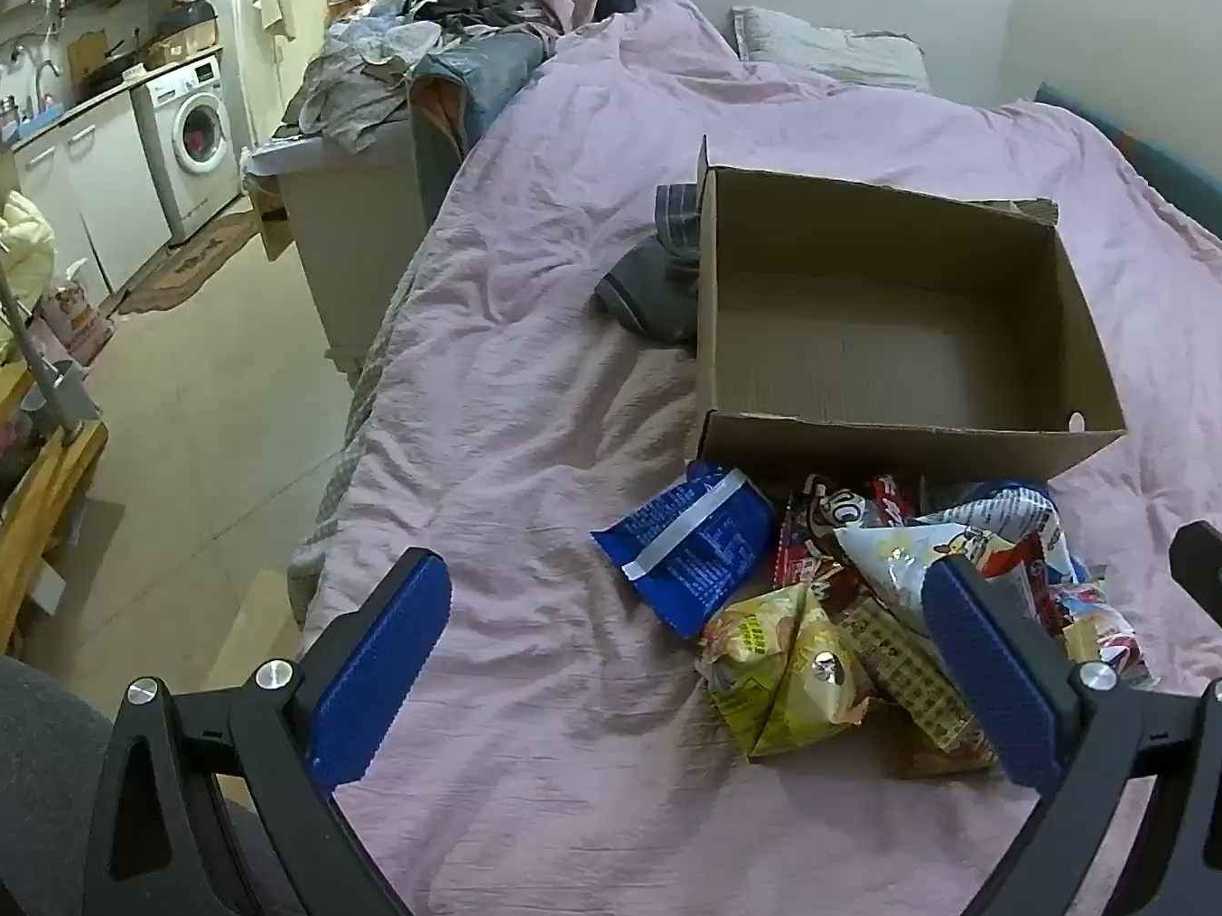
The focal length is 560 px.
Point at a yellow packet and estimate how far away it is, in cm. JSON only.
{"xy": [786, 667], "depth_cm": 19.1}
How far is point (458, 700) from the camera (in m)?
0.22
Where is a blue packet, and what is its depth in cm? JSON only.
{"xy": [686, 558], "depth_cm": 26.7}
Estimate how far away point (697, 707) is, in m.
0.23
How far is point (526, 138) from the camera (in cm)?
52.9
